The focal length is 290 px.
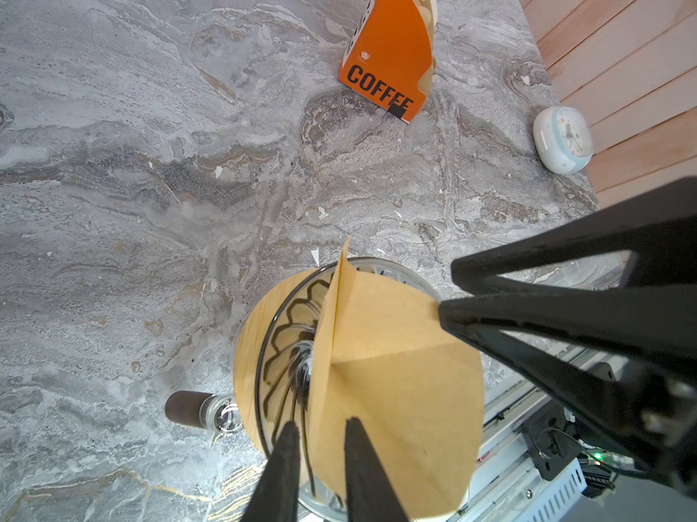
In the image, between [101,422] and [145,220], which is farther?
[145,220]

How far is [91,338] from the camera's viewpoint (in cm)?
22.7

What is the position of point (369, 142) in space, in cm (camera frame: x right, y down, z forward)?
(2.4, -14.3, 38.6)

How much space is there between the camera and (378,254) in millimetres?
358

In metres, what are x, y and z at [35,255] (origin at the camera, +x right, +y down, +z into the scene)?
(-0.263, -0.005, 0.221)

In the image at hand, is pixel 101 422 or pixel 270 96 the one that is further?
pixel 270 96

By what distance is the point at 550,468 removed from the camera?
39.3cm

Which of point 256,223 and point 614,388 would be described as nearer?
point 614,388

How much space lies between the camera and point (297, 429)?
86mm

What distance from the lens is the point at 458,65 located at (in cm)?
48.7

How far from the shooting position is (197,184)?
286 mm

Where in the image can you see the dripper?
(284,343)

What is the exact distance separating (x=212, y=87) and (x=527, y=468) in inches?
22.60

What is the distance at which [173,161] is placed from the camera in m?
0.281

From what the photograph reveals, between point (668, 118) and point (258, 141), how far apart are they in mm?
651

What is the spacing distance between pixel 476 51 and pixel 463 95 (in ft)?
0.311

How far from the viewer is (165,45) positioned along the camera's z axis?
11.79 inches

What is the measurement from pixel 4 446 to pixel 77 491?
62 mm
